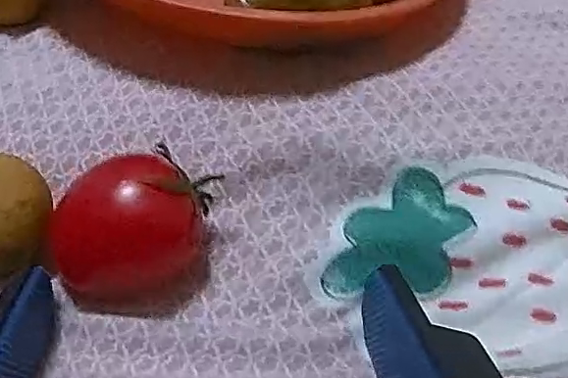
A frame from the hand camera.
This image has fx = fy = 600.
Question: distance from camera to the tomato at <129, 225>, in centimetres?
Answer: 11.5 centimetres.

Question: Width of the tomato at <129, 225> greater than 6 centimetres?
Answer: No.

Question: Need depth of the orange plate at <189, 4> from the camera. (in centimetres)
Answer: 13.5 centimetres.

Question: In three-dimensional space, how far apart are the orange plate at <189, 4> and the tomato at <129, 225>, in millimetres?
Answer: 52 millimetres.

